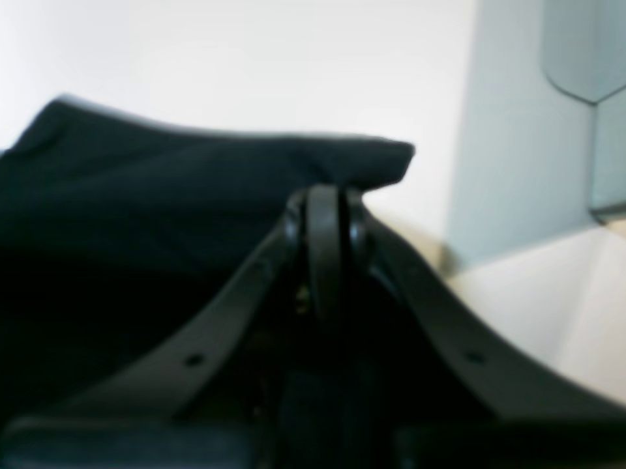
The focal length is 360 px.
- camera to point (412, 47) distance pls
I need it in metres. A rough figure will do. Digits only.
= 0.25
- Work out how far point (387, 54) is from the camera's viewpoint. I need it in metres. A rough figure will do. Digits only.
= 0.24
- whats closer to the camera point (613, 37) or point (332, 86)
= point (332, 86)
